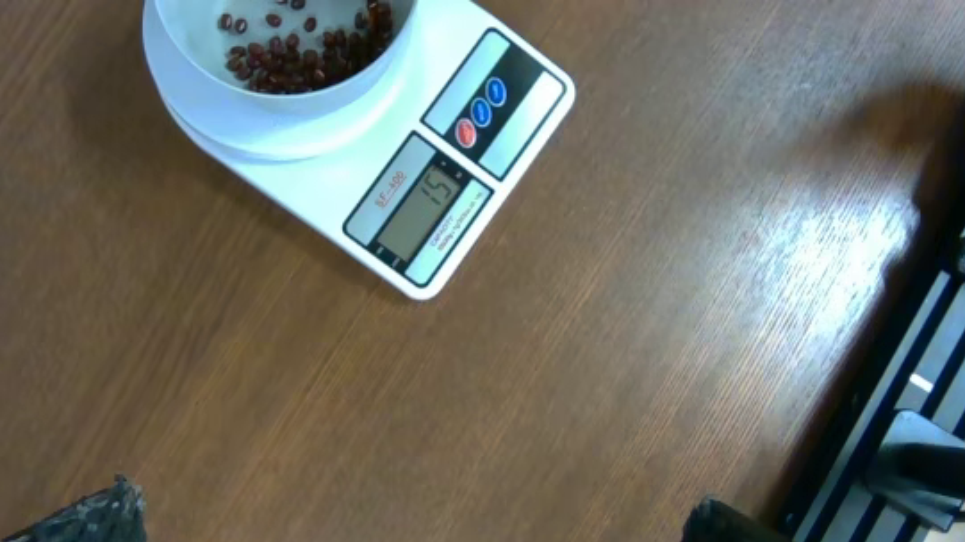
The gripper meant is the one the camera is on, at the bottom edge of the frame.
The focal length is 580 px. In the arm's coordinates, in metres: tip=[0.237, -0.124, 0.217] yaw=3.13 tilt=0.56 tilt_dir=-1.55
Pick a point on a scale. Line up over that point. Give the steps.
Scale: at (407, 172)
Spot straight below the gripper: (428, 423)
Gap right in the image: about -0.012 m
Gap up in the image: about 0.136 m
Image right, in the arm's axes = (cos(yaw), sin(yaw)) = (cos(3.13), sin(3.13)) = (-1.000, 0.012)
Image up, in the arm's axes = (-sin(yaw), cos(yaw)) = (-0.012, -1.000)
Move = gap right * image right + gap up * image up = -0.012 * (-1.000, 0.012) + 0.136 * (-0.012, -1.000) = (0.010, -0.136) m
New position = tip + move = (0.237, -0.124) + (0.010, -0.136) = (0.247, -0.260) m
Distance to move = sqrt(0.010^2 + (-0.136)^2) = 0.136 m
Already lined up (within 0.02 m)? 0.136 >= 0.02, so no
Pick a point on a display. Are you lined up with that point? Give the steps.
Display: at (434, 193)
Spot straight below the gripper: (428, 423)
Gap right in the image: about 0.003 m
Gap up in the image: about 0.125 m
Image right, in the arm's axes = (cos(yaw), sin(yaw)) = (cos(3.13), sin(3.13)) = (-1.000, 0.012)
Image up, in the arm's axes = (-sin(yaw), cos(yaw)) = (-0.012, -1.000)
Move = gap right * image right + gap up * image up = 0.003 * (-1.000, 0.012) + 0.125 * (-0.012, -1.000) = (-0.005, -0.125) m
New position = tip + move = (0.237, -0.124) + (-0.005, -0.125) = (0.232, -0.249) m
Distance to move = sqrt((-0.005)^2 + (-0.125)^2) = 0.125 m
Lined up (within 0.02 m)? 0.125 >= 0.02, so no
